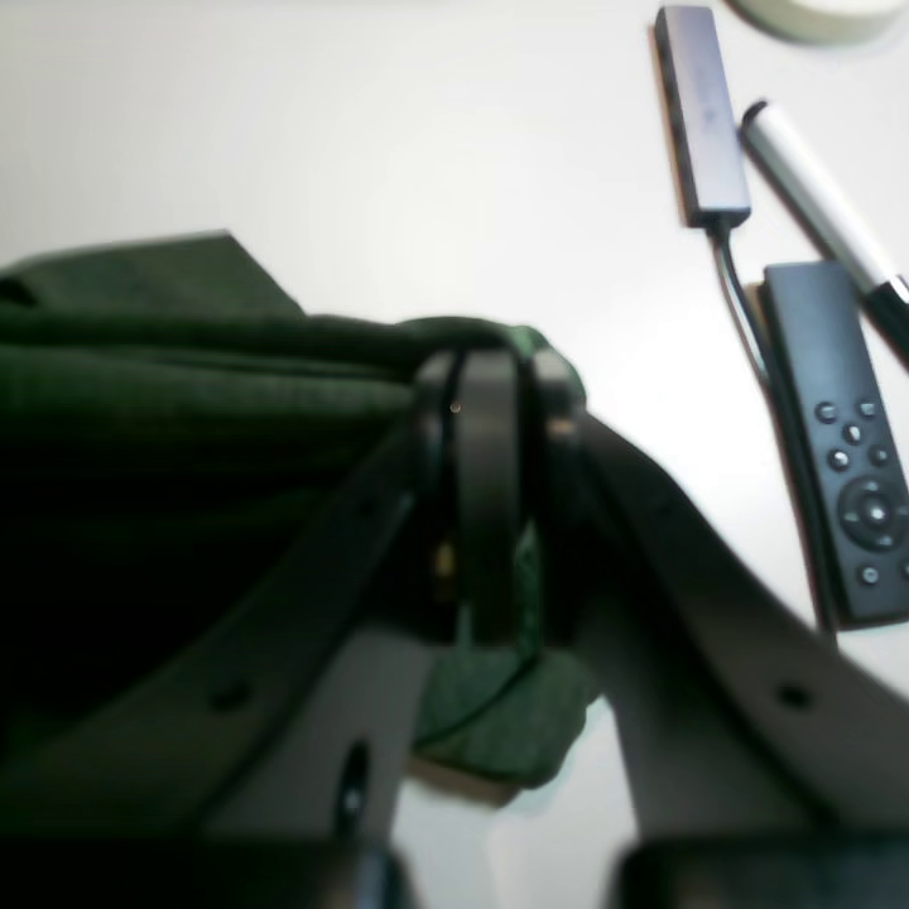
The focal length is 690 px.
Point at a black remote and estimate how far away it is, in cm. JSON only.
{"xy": [849, 441], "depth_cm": 28.4}
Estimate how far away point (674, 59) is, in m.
0.329
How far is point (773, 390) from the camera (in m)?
0.297
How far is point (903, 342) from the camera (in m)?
0.306
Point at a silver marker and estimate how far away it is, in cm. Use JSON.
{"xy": [837, 234], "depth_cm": 31.2}
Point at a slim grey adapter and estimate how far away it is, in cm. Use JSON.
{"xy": [701, 112], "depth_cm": 32.2}
